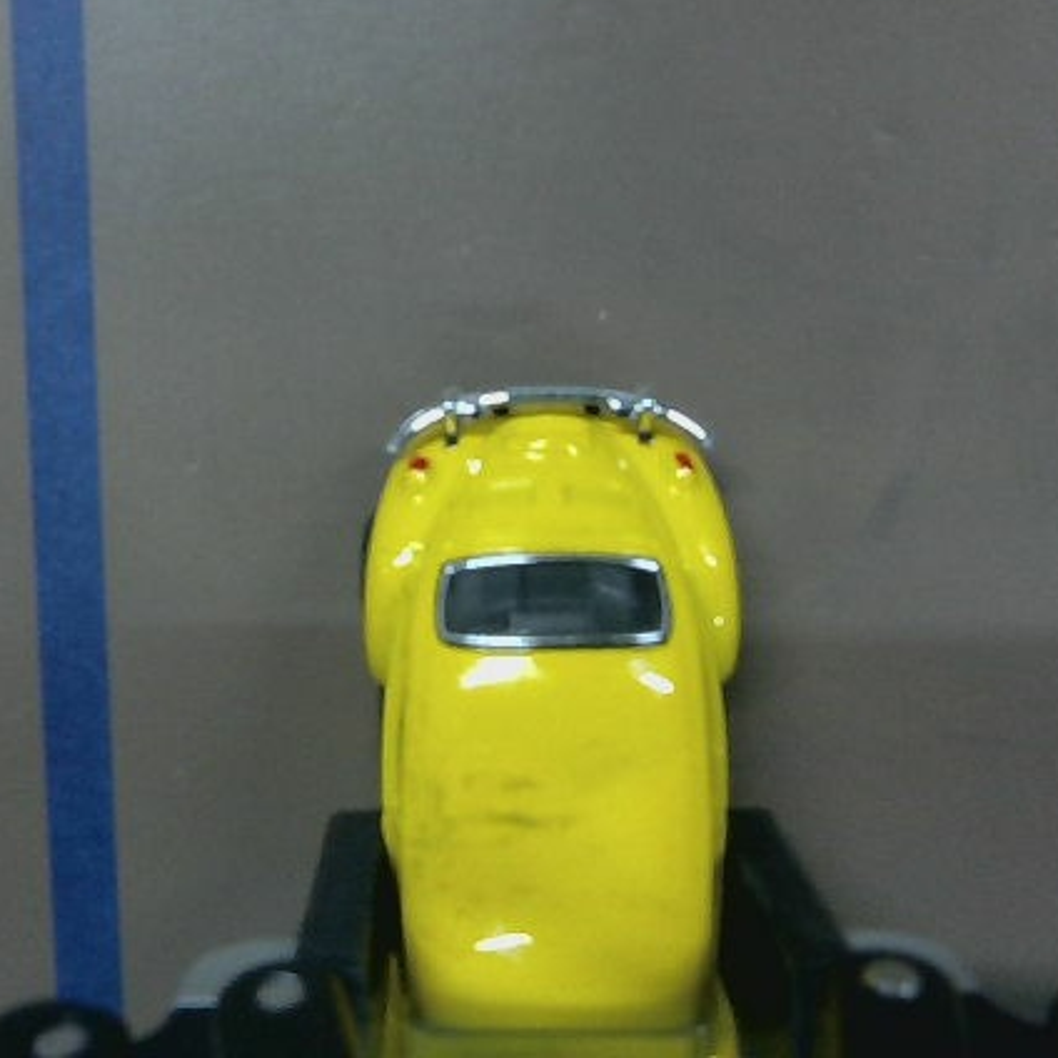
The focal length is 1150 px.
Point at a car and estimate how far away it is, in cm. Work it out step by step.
Location: (547, 560)
Edge pixels: (382, 713), (723, 722)
Size in the image = sqrt((723 - 382)^2 + (722 - 713)^2) = 341 px
Real size ≈ 4.1 cm
Distance from the camera = focal length * real size / size in the image = 1150 * 4.1 / 341 = 13.8 cm
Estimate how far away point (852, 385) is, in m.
0.157
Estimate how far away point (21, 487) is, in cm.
16.5
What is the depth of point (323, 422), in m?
0.162
